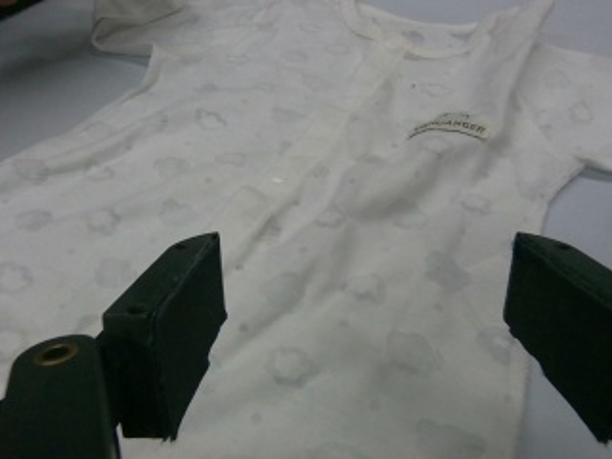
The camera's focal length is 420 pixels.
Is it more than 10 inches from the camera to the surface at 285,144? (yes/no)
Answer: No
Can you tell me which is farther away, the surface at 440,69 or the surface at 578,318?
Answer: The surface at 440,69
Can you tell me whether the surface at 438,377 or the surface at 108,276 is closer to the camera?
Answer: The surface at 438,377
